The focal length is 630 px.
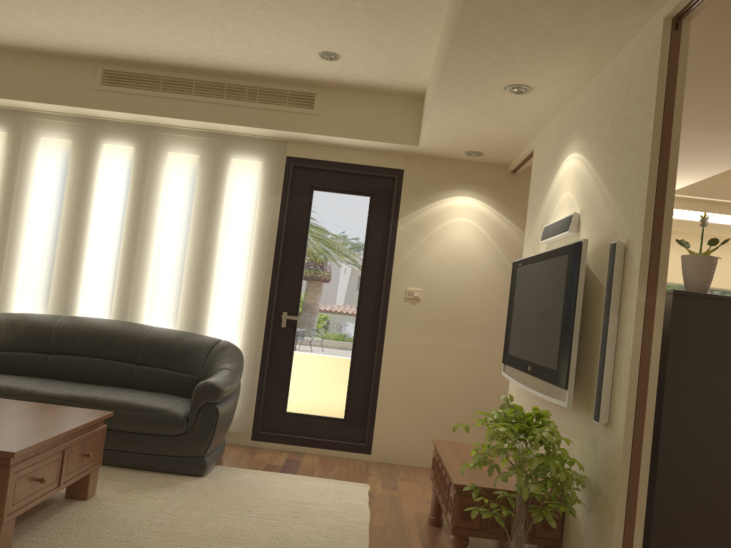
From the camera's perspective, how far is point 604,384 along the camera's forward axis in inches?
102

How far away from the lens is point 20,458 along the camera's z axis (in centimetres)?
280

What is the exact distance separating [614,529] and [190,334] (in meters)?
3.57

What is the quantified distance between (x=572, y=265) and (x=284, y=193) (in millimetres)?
3031

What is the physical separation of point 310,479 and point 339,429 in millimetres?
829

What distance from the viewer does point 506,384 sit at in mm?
5295

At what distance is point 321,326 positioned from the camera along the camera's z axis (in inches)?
212

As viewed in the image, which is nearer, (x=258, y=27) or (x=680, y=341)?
(x=680, y=341)

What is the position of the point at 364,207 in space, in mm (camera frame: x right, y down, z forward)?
(-9, -567, 5436)

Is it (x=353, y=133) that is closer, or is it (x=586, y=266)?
(x=586, y=266)

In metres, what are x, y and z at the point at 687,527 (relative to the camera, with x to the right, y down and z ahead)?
(1.35, 1.06, 2.66)

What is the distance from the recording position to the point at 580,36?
2877mm

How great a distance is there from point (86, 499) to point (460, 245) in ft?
10.9

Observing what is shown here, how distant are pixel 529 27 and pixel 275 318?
3.28 meters

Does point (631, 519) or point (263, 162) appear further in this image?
point (263, 162)

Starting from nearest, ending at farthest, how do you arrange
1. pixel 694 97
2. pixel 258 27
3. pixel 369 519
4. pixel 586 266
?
pixel 586 266, pixel 694 97, pixel 369 519, pixel 258 27

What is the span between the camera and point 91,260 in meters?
5.35

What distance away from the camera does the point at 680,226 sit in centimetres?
666

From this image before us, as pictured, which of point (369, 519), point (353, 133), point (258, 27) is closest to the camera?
point (369, 519)

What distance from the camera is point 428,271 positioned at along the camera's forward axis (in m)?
5.35

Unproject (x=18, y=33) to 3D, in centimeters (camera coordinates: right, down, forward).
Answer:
(-260, -181, 474)

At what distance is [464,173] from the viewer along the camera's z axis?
539 centimetres

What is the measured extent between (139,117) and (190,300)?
1.57 metres
